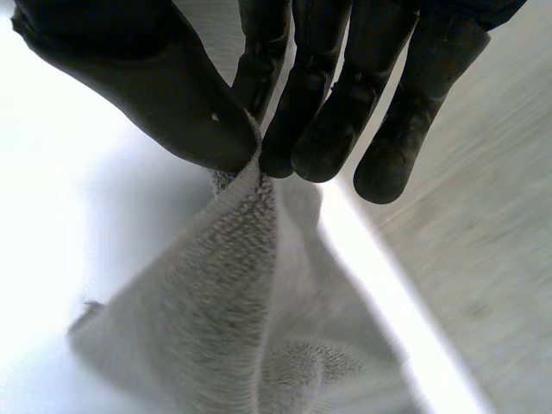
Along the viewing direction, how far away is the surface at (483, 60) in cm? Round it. 58 cm
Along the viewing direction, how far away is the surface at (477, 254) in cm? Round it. 54 cm
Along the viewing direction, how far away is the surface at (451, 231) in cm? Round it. 57 cm
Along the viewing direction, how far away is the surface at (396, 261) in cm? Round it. 63 cm
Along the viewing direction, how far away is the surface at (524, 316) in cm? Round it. 49 cm
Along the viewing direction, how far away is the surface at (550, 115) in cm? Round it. 50 cm
